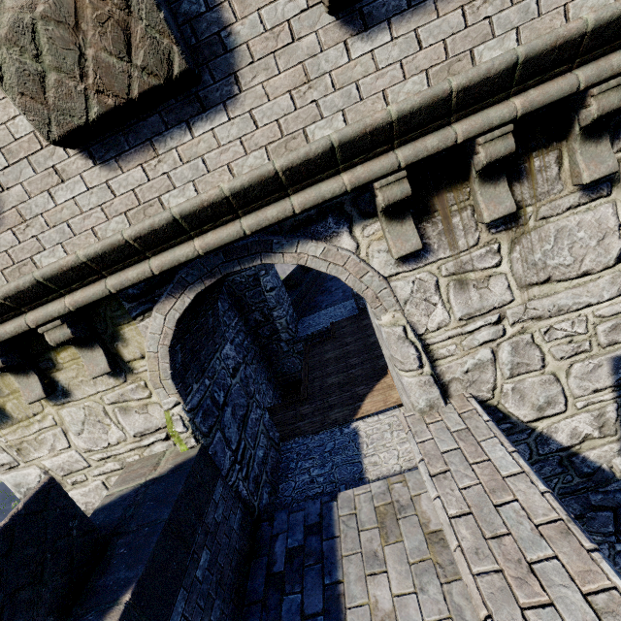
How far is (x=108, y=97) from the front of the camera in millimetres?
2418

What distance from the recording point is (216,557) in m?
3.74

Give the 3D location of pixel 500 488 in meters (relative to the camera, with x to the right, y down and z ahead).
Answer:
(1.75, 1.64, 2.86)

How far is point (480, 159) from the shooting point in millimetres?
2928

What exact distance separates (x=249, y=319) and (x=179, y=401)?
8214 millimetres

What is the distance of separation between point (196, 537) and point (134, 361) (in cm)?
222

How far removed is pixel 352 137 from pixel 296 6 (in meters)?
1.05

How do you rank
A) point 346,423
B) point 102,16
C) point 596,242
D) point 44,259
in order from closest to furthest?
1. point 102,16
2. point 44,259
3. point 596,242
4. point 346,423

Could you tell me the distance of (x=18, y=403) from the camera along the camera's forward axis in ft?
14.0

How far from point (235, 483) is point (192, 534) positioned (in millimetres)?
1144

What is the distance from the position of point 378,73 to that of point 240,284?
9940 millimetres

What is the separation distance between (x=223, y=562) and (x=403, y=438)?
11.5 ft

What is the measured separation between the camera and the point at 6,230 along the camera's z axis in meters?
3.05

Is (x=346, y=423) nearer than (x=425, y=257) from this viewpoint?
No

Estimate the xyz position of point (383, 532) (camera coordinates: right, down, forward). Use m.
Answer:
(0.94, 2.83, 3.97)

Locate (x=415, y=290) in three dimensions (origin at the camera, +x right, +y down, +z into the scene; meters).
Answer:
(1.25, -0.24, 3.69)

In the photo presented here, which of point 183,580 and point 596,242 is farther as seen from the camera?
point 596,242

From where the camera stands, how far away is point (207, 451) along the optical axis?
431cm

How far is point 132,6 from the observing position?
2133 mm

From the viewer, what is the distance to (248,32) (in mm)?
2520

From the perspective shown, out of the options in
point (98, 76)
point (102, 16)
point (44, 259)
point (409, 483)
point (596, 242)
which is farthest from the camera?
point (409, 483)

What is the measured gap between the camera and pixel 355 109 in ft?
8.80

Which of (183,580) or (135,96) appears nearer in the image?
(135,96)
